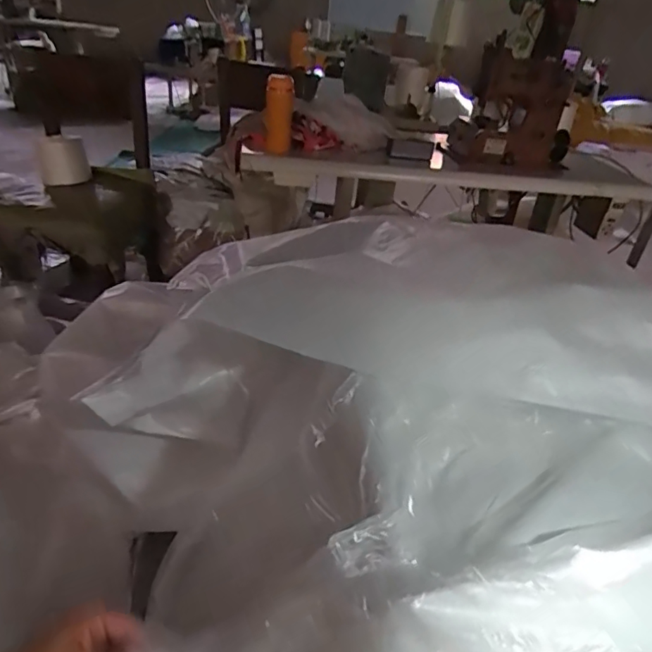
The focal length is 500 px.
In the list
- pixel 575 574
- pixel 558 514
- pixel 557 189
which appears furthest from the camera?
pixel 557 189

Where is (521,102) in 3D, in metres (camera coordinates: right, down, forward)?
(0.533, -0.610, 1.376)

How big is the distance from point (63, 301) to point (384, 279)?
1.466 m

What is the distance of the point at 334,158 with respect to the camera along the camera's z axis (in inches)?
52.57

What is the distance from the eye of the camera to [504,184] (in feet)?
4.938

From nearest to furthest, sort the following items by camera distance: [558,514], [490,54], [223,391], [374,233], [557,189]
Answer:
[558,514], [223,391], [374,233], [490,54], [557,189]

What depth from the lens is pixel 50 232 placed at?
1.394 metres

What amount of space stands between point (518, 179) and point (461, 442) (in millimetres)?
1275

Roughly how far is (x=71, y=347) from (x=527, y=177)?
1.309m

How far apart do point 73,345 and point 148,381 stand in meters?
0.153

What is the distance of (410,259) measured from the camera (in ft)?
2.118

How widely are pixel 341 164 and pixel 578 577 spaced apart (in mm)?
1218

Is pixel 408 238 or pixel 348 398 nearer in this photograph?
pixel 348 398

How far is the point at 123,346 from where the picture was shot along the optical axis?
2.109 ft

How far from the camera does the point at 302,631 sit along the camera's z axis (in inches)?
13.41

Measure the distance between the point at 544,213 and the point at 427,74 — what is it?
830 millimetres

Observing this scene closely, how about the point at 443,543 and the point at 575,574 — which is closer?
the point at 575,574

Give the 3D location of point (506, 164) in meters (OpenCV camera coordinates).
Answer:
(0.514, -0.460, 1.436)

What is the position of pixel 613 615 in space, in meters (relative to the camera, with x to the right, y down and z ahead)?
(0.164, 0.165, 0.287)

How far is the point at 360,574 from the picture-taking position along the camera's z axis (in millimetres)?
336

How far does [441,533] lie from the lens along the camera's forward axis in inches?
14.40

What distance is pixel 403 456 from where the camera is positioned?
39.4 cm
